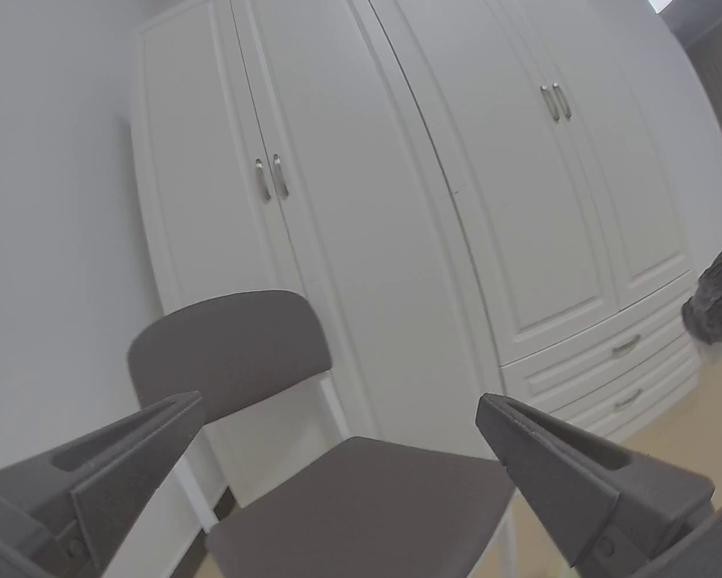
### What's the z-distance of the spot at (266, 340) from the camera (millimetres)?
561

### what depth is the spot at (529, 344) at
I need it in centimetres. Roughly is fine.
71

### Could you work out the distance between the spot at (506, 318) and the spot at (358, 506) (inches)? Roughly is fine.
21

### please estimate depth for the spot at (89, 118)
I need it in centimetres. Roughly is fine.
71

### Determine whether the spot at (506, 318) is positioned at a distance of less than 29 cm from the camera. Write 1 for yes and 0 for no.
0

